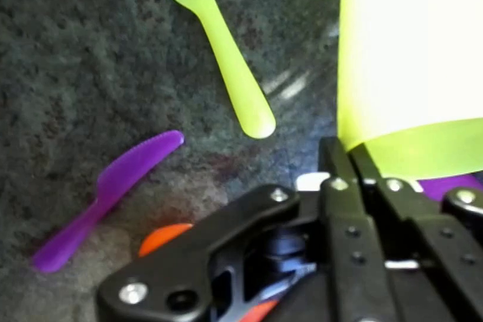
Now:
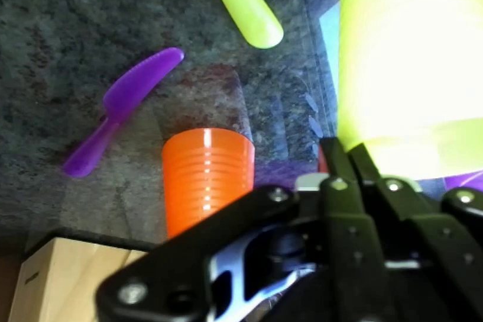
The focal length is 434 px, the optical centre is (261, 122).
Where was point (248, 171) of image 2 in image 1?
hidden
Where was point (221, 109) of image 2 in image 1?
[208, 204]
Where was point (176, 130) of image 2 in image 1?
[159, 224]
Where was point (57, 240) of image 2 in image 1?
out of view
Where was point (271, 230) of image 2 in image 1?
on the gripper
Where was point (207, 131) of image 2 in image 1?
hidden
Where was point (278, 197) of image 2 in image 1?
on the gripper
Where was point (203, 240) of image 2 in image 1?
on the gripper
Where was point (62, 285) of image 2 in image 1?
out of view
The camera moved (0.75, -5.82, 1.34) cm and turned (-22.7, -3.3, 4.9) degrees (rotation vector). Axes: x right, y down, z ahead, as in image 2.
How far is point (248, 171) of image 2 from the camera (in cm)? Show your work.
Match in image 1: hidden, so can't triangulate
Depth: about 33.8 cm
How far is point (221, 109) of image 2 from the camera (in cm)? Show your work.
Match in image 1: (208, 204)
Lens distortion: small
Corrected for the turn = (208, 204) rotated by (22.7, 3.3, -4.9) degrees = (233, 33)
Shift in y = 33 - 109 = -76 px
Pixels from centre = 33 - 122 = -89 px
Depth = (focal length * move down - pixels from centre * move ahead) / shift = (434 * (-5.82) - (-89) * 1.34) / (-76) = (-2525.88 - (-119.26)) / (-76) = -2406.62 / (-76) = 31.7 cm
